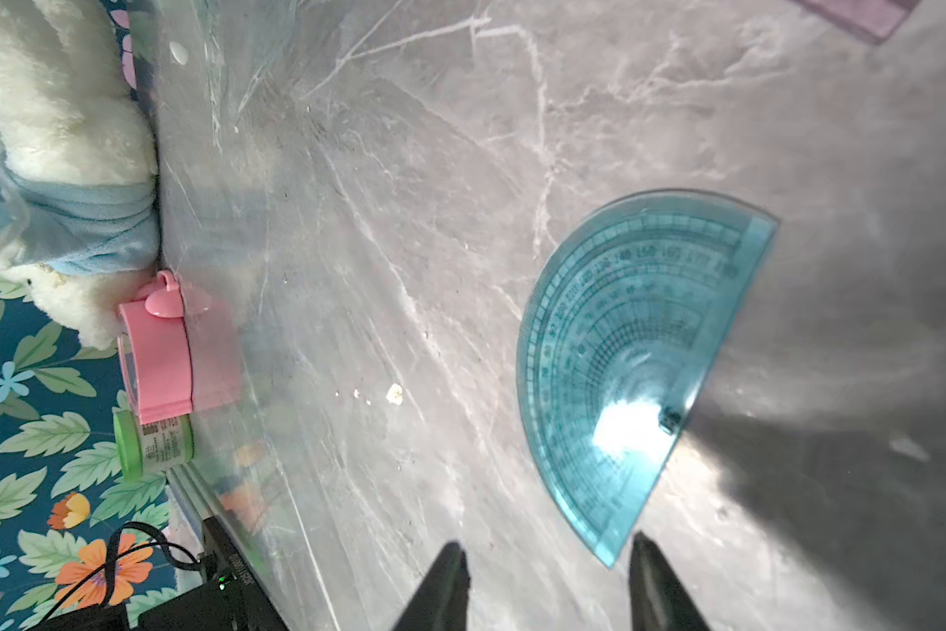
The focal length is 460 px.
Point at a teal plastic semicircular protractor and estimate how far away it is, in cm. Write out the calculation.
Pixel: (633, 329)
Endpoints: (547, 489), (688, 190)
Apparent span = sqrt((688 - 547)**2 + (489 - 190)**2) = 331 px
Actual span ~ 9.2 cm
Distance from the camera = focal length * actual span / apparent span = 460 * 9.2 / 331 = 12.8 cm
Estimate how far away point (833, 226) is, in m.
0.087
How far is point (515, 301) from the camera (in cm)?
14.6
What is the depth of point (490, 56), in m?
0.141
